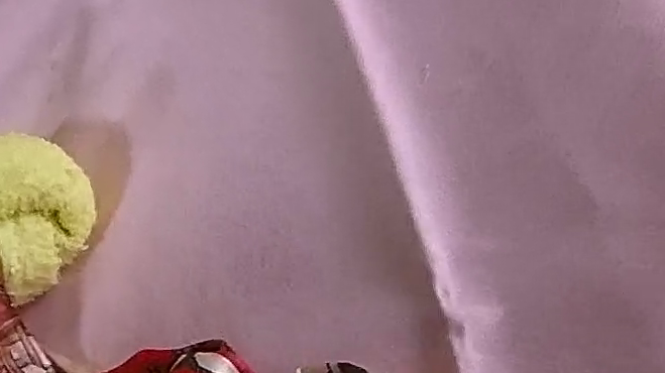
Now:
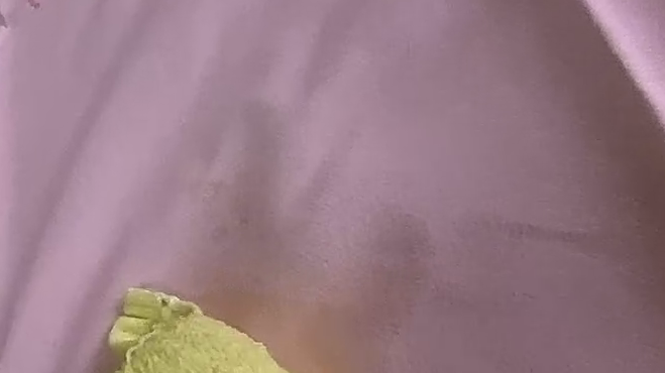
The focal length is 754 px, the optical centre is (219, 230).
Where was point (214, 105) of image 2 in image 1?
[61, 12]
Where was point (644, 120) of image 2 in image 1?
out of view
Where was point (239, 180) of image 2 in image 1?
[67, 60]
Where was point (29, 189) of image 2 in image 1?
out of view
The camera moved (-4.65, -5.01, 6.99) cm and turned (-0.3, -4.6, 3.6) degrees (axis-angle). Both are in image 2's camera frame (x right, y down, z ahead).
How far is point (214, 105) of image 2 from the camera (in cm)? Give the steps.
Match in image 1: (61, 12)
Lens distortion: too large to triangulate
Depth ≈ 23.9 cm
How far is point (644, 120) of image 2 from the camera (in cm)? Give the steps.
Match in image 1: out of view, so can't triangulate
Depth ≈ 14.0 cm
